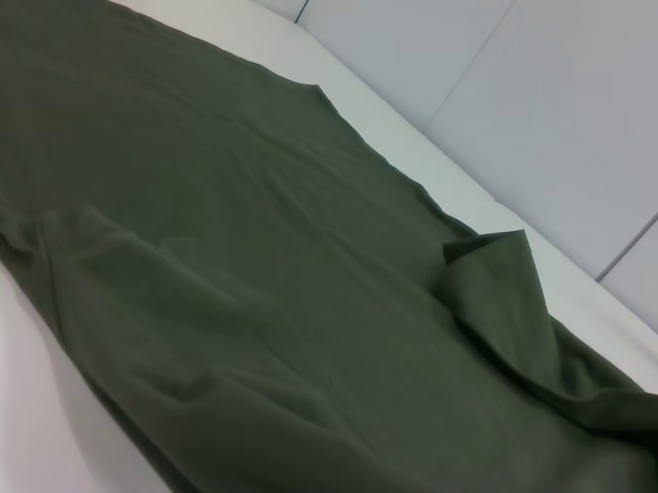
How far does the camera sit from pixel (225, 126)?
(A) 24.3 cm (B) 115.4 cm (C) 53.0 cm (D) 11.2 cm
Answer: (C) 53.0 cm
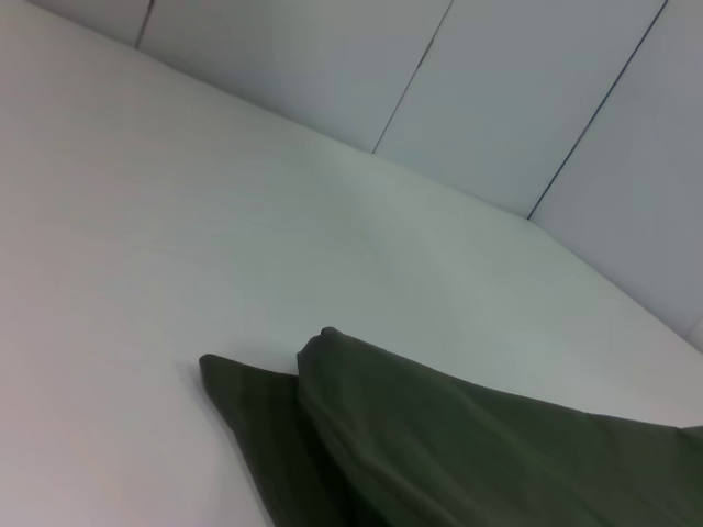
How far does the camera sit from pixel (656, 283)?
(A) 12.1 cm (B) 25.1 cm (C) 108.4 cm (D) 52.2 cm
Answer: (C) 108.4 cm
